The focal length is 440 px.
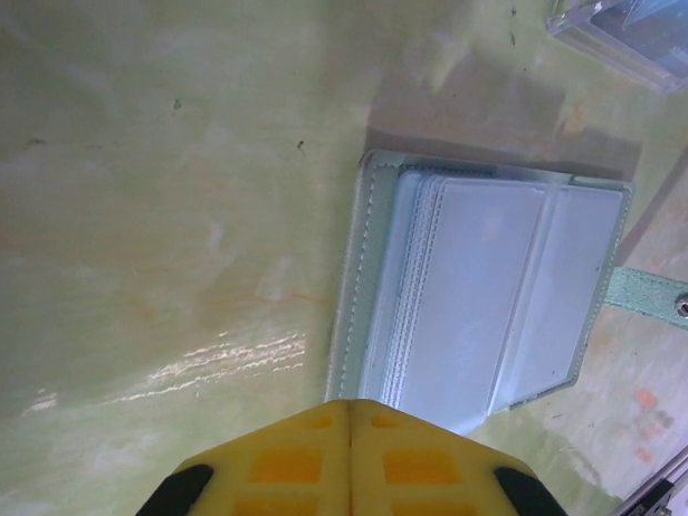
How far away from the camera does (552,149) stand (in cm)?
16.1

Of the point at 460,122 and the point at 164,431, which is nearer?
the point at 164,431

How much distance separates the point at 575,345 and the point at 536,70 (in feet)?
0.436

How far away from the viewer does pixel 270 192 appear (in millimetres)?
102

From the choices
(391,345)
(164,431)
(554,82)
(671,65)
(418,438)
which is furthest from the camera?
(671,65)

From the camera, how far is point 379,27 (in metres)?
0.105

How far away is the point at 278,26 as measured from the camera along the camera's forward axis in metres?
0.091

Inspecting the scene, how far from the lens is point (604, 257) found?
0.198 m

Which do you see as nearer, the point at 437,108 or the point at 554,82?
the point at 437,108

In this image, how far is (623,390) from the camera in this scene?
0.989 ft

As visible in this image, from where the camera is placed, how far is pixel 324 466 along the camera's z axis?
6.6 centimetres

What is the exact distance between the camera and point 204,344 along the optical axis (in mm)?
104

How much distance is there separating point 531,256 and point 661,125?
0.121 m

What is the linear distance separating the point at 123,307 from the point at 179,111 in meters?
0.042

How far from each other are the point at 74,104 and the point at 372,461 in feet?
0.253

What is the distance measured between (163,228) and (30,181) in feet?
0.078

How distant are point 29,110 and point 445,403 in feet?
0.453

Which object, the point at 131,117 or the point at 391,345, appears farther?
the point at 391,345

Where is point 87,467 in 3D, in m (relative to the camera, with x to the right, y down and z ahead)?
(-0.057, 0.046, 0.097)

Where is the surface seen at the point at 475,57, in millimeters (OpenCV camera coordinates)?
(38, -58, 125)

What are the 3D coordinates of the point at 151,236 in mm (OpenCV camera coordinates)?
(-39, -4, 90)

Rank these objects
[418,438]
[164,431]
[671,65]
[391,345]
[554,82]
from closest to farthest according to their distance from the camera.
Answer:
[418,438]
[164,431]
[391,345]
[554,82]
[671,65]

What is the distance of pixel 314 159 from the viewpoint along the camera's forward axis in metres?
0.106
